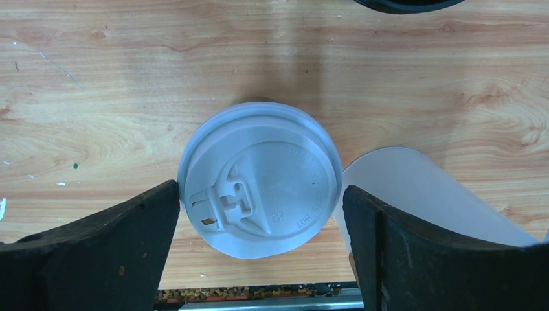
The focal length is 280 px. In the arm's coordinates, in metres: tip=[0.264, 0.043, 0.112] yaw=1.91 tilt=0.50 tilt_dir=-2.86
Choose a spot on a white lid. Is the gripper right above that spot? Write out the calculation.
White lid: pixel (259, 174)
Spot straight below the gripper: (260, 187)
Error right in the image ≈ 0.000 m
Error up in the image ≈ 0.013 m
Image right, in the arm's axes = (cos(yaw), sin(yaw)) = (cos(1.91), sin(1.91)) = (-0.333, 0.943)
Image up, in the arm's axes = (-sin(yaw), cos(yaw)) = (-0.943, -0.333)
Move = error right * image right + error up * image up = 0.000 * (-0.333, 0.943) + 0.013 * (-0.943, -0.333) = (-0.012, -0.004) m
New position = tip + move = (0.264, 0.043) + (-0.012, -0.004) = (0.252, 0.039) m
Length of the move = sqrt((-0.012)^2 + (-0.004)^2) = 0.013 m
Lined up (within 0.02 m)? 0.013 < 0.02, so yes
